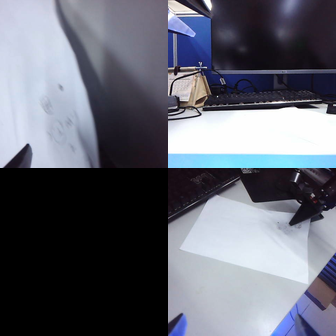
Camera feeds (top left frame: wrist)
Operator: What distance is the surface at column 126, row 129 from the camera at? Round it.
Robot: 9 centimeters
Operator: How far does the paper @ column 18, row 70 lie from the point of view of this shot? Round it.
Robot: 13 centimeters
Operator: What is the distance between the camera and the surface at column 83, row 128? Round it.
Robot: 10 centimeters
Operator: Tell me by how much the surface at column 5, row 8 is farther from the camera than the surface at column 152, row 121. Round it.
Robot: 5 centimeters
